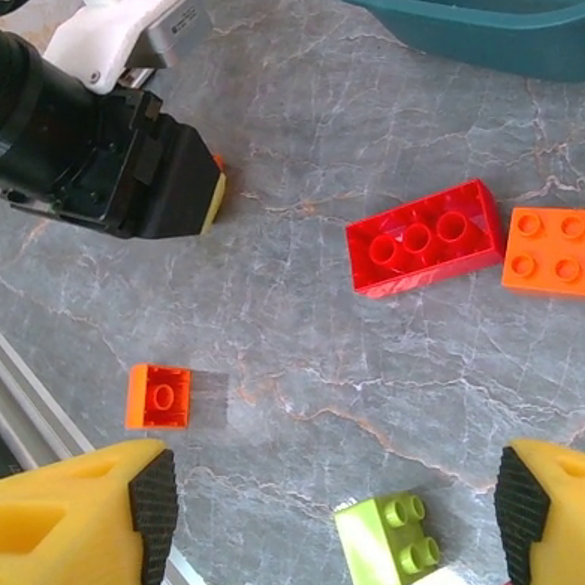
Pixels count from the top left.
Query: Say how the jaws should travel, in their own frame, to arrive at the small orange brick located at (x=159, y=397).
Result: In gripper coordinates, the offset from the fingertips to the small orange brick located at (x=159, y=397) is 3.7 inches to the left, 5.3 inches down and 6.9 inches forward.
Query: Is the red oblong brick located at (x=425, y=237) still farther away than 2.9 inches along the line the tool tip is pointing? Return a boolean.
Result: True
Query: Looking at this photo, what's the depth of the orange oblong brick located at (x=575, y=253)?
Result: Maybe 8.4 inches.
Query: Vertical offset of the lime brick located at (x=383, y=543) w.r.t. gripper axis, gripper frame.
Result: That's 4.5 inches down, gripper frame.
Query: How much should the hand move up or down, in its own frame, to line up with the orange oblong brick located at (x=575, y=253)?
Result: For the arm to point straight at the orange oblong brick located at (x=575, y=253), its up/down shift in the end effector's frame is 0.9 inches down.
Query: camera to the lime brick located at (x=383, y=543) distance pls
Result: Approximately 8.2 inches.
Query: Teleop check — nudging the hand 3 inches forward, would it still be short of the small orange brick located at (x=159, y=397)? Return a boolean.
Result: True
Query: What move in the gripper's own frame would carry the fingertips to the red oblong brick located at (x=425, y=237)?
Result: The fingertips will meet the red oblong brick located at (x=425, y=237) after a gripper-frame move of 1.5 inches to the right, 1.3 inches down and 6.3 inches forward.
